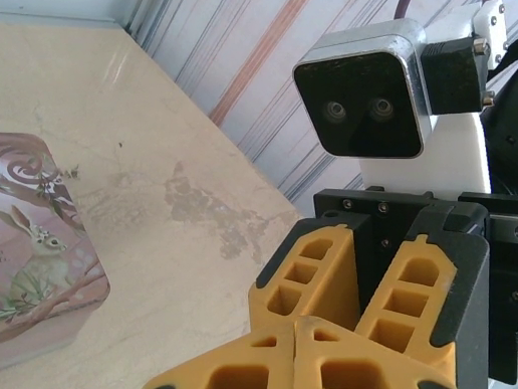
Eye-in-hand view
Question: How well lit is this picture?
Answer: Fairly bright, with soft light

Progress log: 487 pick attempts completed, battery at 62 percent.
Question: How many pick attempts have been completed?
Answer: 487 pick attempts have been completed.

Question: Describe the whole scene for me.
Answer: A gripper with yellow-orange and black fingers is over a beige, marble-look surface with some worn patches. A pink item decorated with a rabbit lies at the left edge, and a boxy device with a black face and two lenses is at the upper right. Behind the surface is a wall with a striped pattern.

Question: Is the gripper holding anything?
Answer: No, nothing visible

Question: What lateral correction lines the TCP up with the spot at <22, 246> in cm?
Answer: About 20.1 centimetres left.

